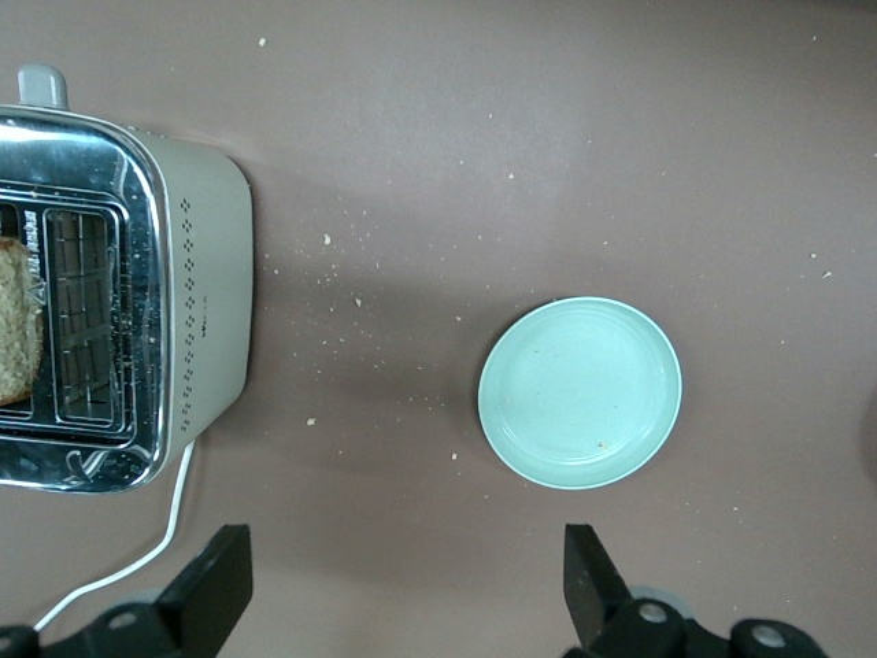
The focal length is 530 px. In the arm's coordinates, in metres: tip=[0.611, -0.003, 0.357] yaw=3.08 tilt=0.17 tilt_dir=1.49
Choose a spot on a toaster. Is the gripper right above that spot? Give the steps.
Toaster: at (132, 220)
Spot straight below the gripper: (433, 302)
Offset right in the picture ~ -0.174 m
Offset up in the picture ~ 0.090 m
Picture right, in the arm's axes = (cos(yaw), sin(yaw)) = (cos(3.08), sin(3.08)) = (-0.998, 0.062)
Picture up, in the arm's axes = (-sin(yaw), cos(yaw)) = (-0.062, -0.998)
Move = offset right * picture right + offset up * picture up = -0.174 * (-0.998, 0.062) + 0.090 * (-0.062, -0.998) = (0.168, -0.101) m
Target = tip + move = (0.611, -0.003) + (0.168, -0.101) = (0.779, -0.104) m
Distance to move = sqrt(0.168**2 + (-0.101)**2) = 0.196 m
Lined up (within 0.02 m)? 0.196 >= 0.02, so no
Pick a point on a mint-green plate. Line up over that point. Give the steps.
Mint-green plate: at (580, 391)
Spot straight below the gripper: (433, 302)
Offset right in the picture ~ 0.146 m
Offset up in the picture ~ -0.091 m
Picture right, in the arm's axes = (cos(yaw), sin(yaw)) = (cos(3.08), sin(3.08)) = (-0.998, 0.062)
Picture up, in the arm's axes = (-sin(yaw), cos(yaw)) = (-0.062, -0.998)
Move = offset right * picture right + offset up * picture up = 0.146 * (-0.998, 0.062) + (-0.091) * (-0.062, -0.998) = (-0.140, 0.100) m
Target = tip + move = (0.611, -0.003) + (-0.140, 0.100) = (0.471, 0.097) m
Distance to move = sqrt((-0.140)**2 + 0.100**2) = 0.172 m
Lined up before the move (within 0.02 m)? 0.172 >= 0.02, so no
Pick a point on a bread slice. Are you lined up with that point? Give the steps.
Bread slice: at (19, 311)
Spot straight below the gripper: (433, 302)
Offset right in the picture ~ -0.256 m
Offset up in the picture ~ 0.035 m
Picture right, in the arm's axes = (cos(yaw), sin(yaw)) = (cos(3.08), sin(3.08)) = (-0.998, 0.062)
Picture up, in the arm's axes = (-sin(yaw), cos(yaw)) = (-0.062, -0.998)
Move = offset right * picture right + offset up * picture up = -0.256 * (-0.998, 0.062) + 0.035 * (-0.062, -0.998) = (0.253, -0.051) m
Target = tip + move = (0.611, -0.003) + (0.253, -0.051) = (0.864, -0.054) m
Distance to move = sqrt(0.253**2 + (-0.051)**2) = 0.258 m
Lined up (within 0.02 m)? 0.258 >= 0.02, so no
